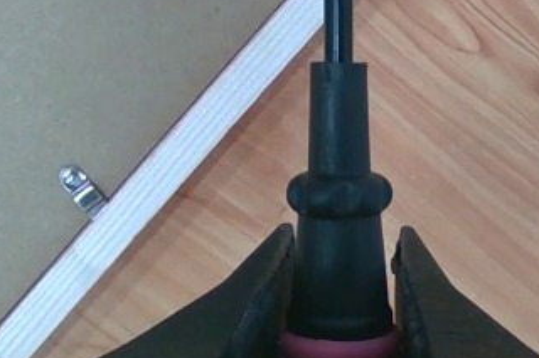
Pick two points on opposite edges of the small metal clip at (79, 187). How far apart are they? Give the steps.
True size ~ 1.9 cm
Opposite edges: (61, 169), (101, 209)
Apparent size = sqrt((101 - 61)**2 + (209 - 169)**2) = 57 px
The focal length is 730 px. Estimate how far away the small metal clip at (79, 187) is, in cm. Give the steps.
Depth = focal length * true size / apparent size = 730 * 1.9 / 57 = 24.3 cm
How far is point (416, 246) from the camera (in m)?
0.131
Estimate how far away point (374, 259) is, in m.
0.112
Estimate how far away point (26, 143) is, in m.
0.244
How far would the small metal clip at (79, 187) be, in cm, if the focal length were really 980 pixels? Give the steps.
Depth = focal length * true size / apparent size = 980 * 1.9 / 57 = 32.7 cm
